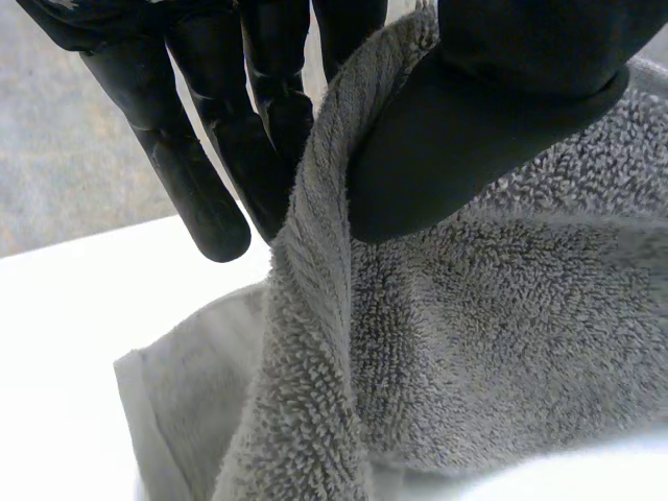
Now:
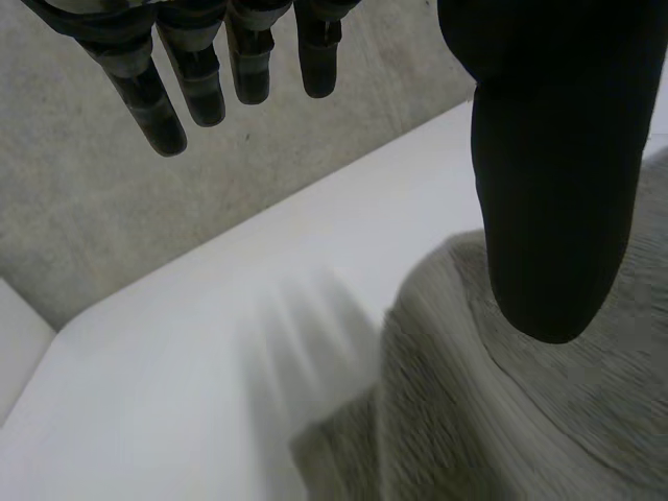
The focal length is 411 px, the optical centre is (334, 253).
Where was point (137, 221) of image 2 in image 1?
[61, 190]
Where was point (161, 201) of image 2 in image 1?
[90, 178]
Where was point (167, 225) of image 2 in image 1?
[90, 202]
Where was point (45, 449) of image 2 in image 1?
out of view
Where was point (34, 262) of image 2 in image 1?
out of view
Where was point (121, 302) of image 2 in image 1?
[22, 263]
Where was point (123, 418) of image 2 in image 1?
out of view
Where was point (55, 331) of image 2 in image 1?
out of view
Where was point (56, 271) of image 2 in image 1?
out of view
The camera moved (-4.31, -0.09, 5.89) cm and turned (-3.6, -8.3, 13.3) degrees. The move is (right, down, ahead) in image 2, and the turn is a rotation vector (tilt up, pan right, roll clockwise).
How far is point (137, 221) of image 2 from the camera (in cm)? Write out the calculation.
In image 1: (61, 190)
Lens distortion: small
Without the rotation = (61, 190) rotated by (3.6, 8.3, -13.3) degrees = (129, 223)
Parallax in x = 129 - 137 = -8 px, too small to triangulate
Estimated depth ~ 54.7 cm
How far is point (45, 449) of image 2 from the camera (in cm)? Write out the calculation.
In image 1: out of view, so can't triangulate
Estimated depth ~ 32.9 cm
